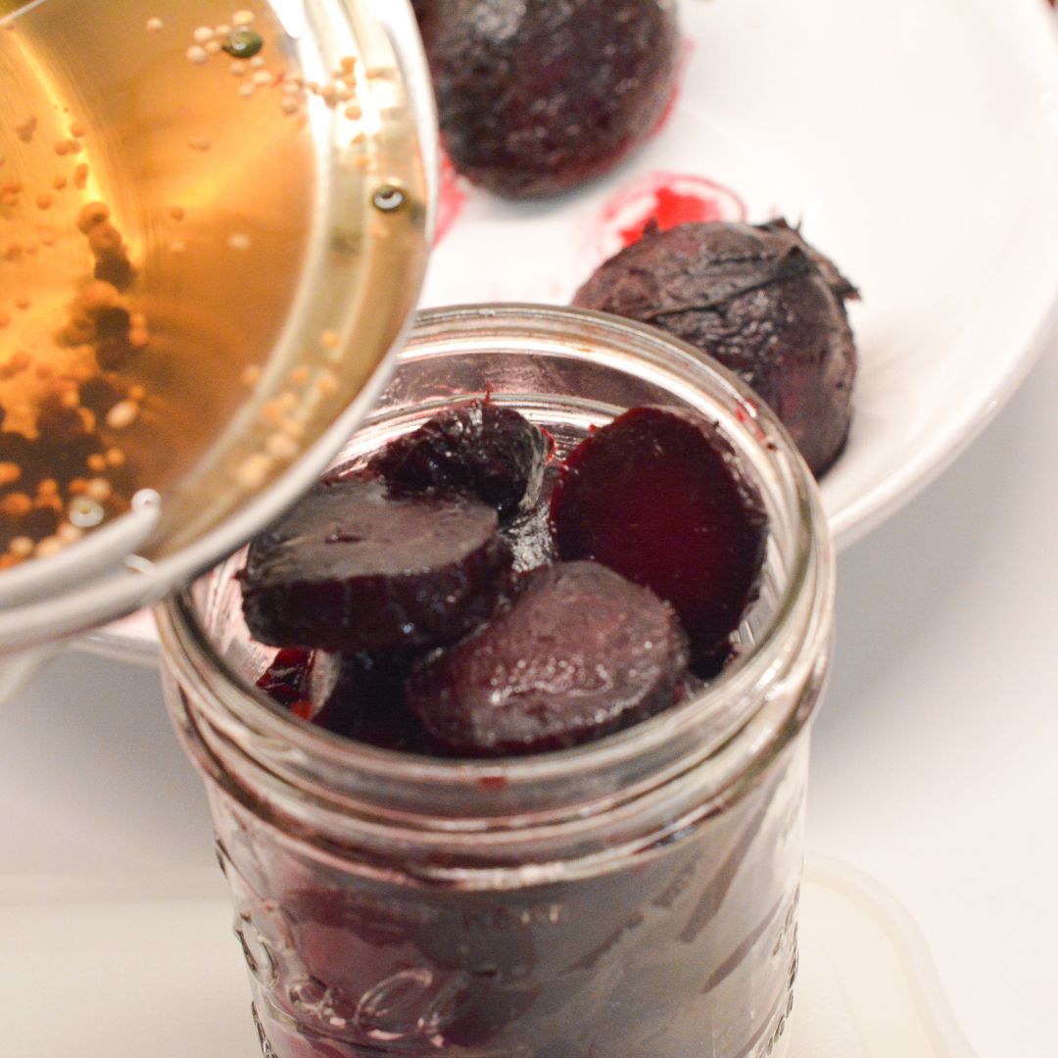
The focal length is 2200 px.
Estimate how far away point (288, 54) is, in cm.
29.9
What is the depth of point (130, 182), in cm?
29.6
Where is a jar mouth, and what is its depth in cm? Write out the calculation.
Location: (658, 731)
Edges: (246, 726), (811, 483)
Apparent size = √((811 − 246)² + (726 − 483)²) = 615 px
Real size ≈ 7.2 cm
Distance = focal length × real size ÷ apparent size = 2200 × 7.2 ÷ 615 = 25.8 cm
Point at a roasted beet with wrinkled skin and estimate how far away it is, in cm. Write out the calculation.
Location: (747, 317)
Edges: (639, 241), (850, 389)
Apparent size = √((850 − 639)² + (389 − 241)²) = 258 px
Real size ≈ 4.8 cm
Distance = focal length × real size ÷ apparent size = 2200 × 4.8 ÷ 258 = 40.9 cm
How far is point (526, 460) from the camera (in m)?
0.278
